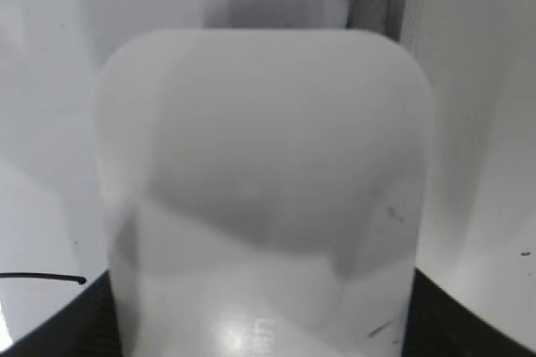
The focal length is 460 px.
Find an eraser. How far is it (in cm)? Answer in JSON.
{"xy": [264, 196], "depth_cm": 8.4}
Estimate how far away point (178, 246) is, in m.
0.09
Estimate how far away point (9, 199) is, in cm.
13.9
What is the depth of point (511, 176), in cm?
15.1
